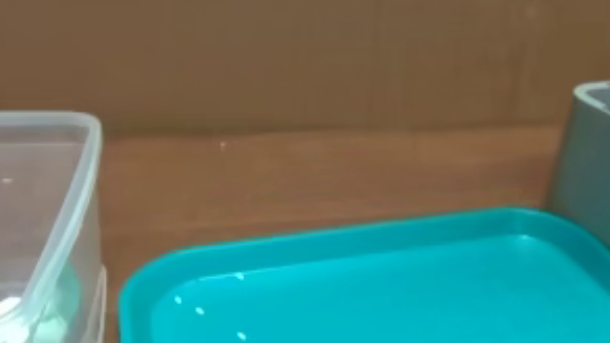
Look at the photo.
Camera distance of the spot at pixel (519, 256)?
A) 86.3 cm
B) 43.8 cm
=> B
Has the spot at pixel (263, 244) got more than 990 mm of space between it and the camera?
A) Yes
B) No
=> B
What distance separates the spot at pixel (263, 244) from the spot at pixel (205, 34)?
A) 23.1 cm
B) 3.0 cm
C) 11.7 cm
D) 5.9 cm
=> A
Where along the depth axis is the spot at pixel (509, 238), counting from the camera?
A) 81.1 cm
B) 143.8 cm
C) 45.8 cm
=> C
